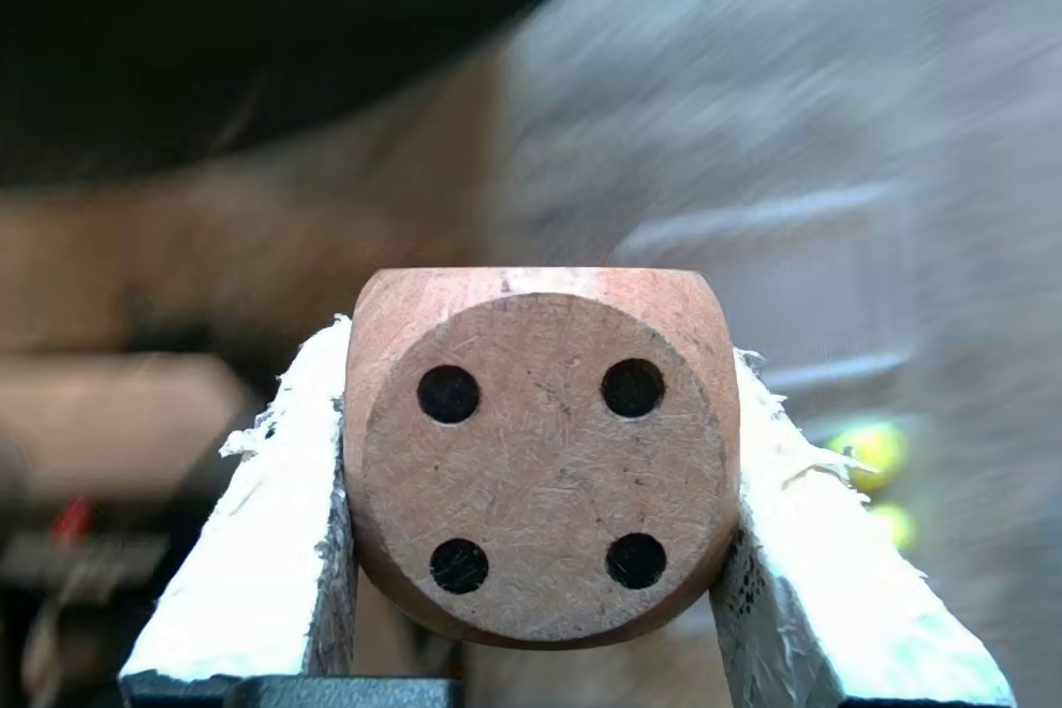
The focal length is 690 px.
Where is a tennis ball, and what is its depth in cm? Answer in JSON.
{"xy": [874, 441], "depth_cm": 71.8}
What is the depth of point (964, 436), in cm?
71.1
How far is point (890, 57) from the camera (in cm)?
66.9
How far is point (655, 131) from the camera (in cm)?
68.9
